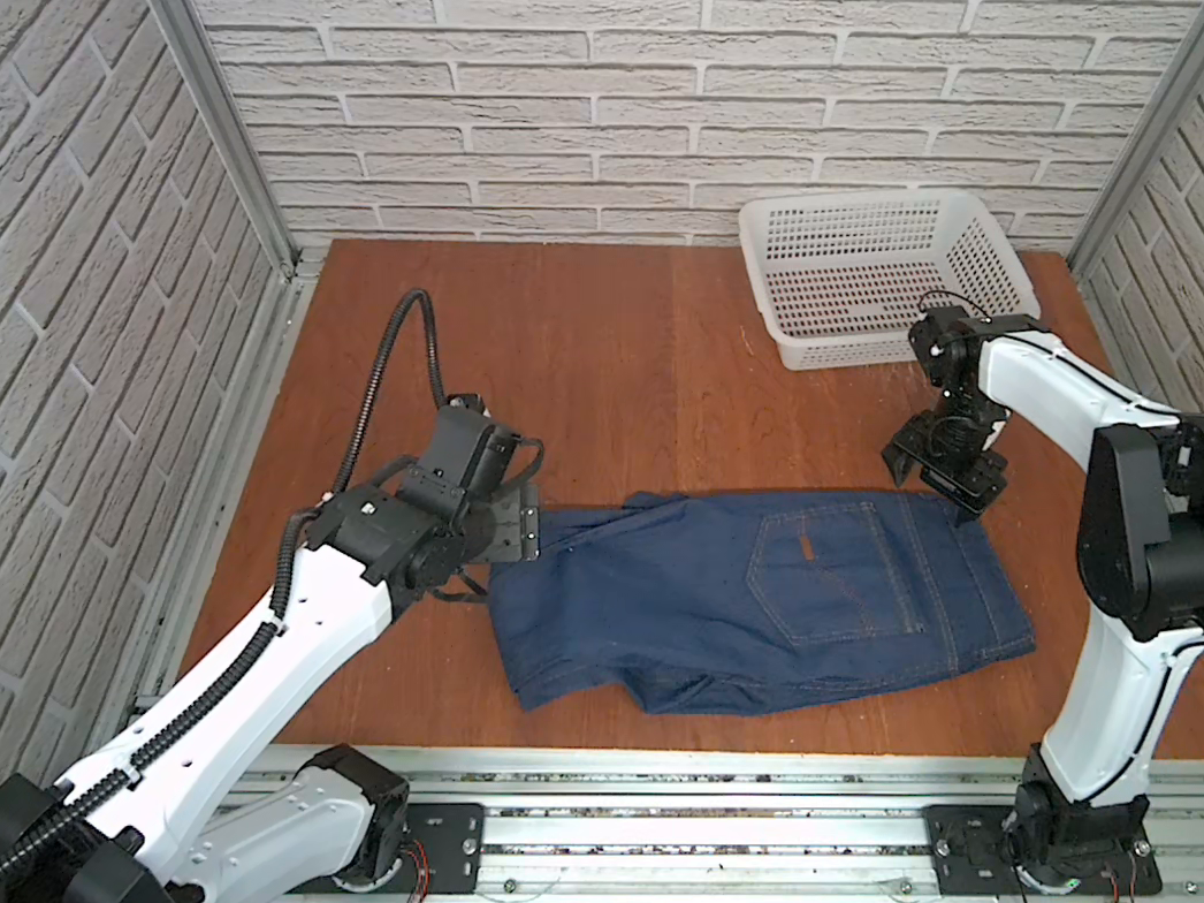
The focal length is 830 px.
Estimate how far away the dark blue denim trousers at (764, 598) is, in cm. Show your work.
Real size: about 21.5 cm
Edges: (761, 492), (767, 705)
Apparent size = sqrt((767 - 761)^2 + (705 - 492)^2) = 213 px
Distance = focal length * real size / apparent size = 830 * 21.5 / 213 = 83.8 cm
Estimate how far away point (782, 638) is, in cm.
85.5
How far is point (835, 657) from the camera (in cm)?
84.2
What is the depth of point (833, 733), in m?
0.835
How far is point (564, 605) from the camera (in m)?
0.820
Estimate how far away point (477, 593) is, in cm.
68.9
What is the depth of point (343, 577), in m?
0.516
